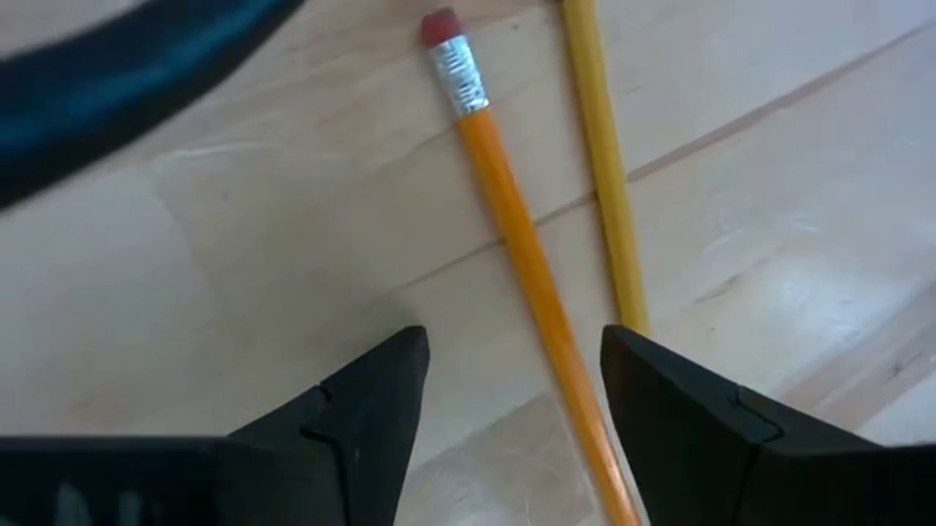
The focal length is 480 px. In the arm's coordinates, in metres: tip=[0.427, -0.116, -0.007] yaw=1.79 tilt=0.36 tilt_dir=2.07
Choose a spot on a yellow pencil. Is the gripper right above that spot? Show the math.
Yellow pencil: pixel (604, 161)
Spot straight below the gripper: (512, 347)
Error right in the picture ≈ 0.022 m
Error up in the picture ≈ 0.042 m
Picture right, in the arm's axes = (cos(yaw), sin(yaw)) = (cos(1.79), sin(1.79)) = (-0.217, 0.976)
Picture up, in the arm's axes = (-sin(yaw), cos(yaw)) = (-0.976, -0.217)
Move = error right × picture right + error up × picture up = 0.022 × (-0.217, 0.976) + 0.042 × (-0.976, -0.217) = (-0.046, 0.012) m
Goal = tip + move = (0.427, -0.116) + (-0.046, 0.012) = (0.381, -0.104) m
Distance to move = √((-0.046)² + 0.012²) = 0.048 m
Lined up (within 0.02 m)? 0.048 ≥ 0.02, so no
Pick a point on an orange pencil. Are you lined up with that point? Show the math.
Orange pencil: pixel (512, 241)
Spot straight below the gripper: (512, 347)
Error right in the picture ≈ -0.002 m
Error up in the picture ≈ 0.026 m
Picture right, in the arm's axes = (cos(yaw), sin(yaw)) = (cos(1.79), sin(1.79)) = (-0.217, 0.976)
Picture up, in the arm's axes = (-sin(yaw), cos(yaw)) = (-0.976, -0.217)
Move = error right × picture right + error up × picture up = -0.002 × (-0.217, 0.976) + 0.026 × (-0.976, -0.217) = (-0.025, -0.008) m
Goal = tip + move = (0.427, -0.116) + (-0.025, -0.008) = (0.402, -0.124) m
Distance to move = √((-0.025)² + (-0.008)²) = 0.026 m
Lined up (within 0.02 m)? 0.026 ≥ 0.02, so no
